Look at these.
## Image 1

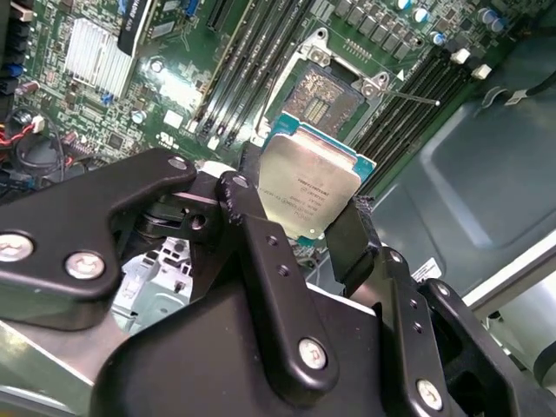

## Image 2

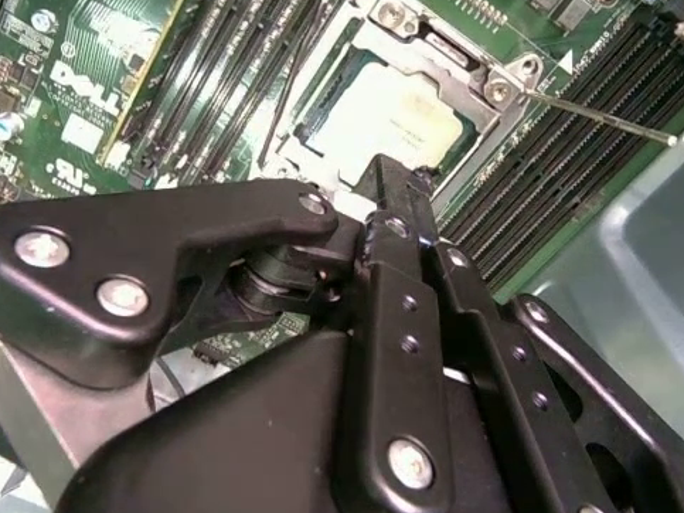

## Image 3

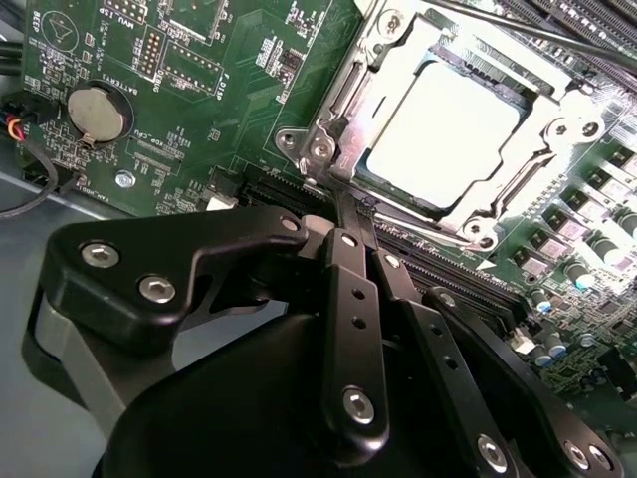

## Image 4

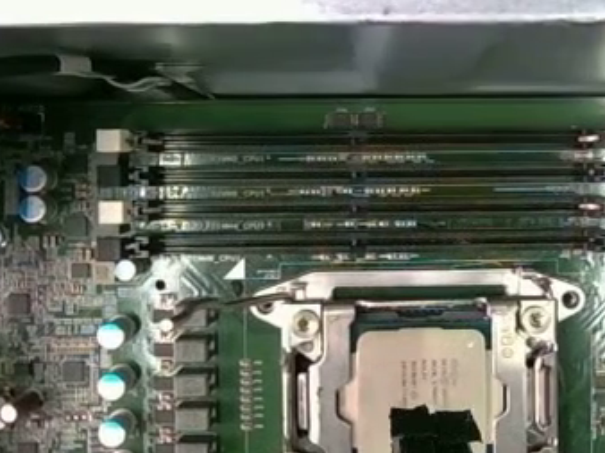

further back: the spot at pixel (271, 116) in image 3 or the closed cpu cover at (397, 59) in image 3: the spot at pixel (271, 116) in image 3
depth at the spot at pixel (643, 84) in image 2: 19.0 centimeters
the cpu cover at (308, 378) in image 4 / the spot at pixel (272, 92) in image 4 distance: 8.6 centimeters
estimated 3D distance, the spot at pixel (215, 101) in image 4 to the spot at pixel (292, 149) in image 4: 2.7 centimeters
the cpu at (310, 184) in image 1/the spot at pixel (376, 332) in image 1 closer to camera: the spot at pixel (376, 332) in image 1
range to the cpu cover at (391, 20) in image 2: 18.0 centimeters
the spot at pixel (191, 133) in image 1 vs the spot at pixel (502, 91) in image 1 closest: the spot at pixel (502, 91) in image 1
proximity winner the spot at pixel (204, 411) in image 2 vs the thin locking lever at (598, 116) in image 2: the spot at pixel (204, 411) in image 2
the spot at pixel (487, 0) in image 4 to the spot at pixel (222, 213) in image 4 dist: 15.9 centimeters
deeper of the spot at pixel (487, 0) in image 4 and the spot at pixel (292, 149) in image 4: the spot at pixel (292, 149) in image 4
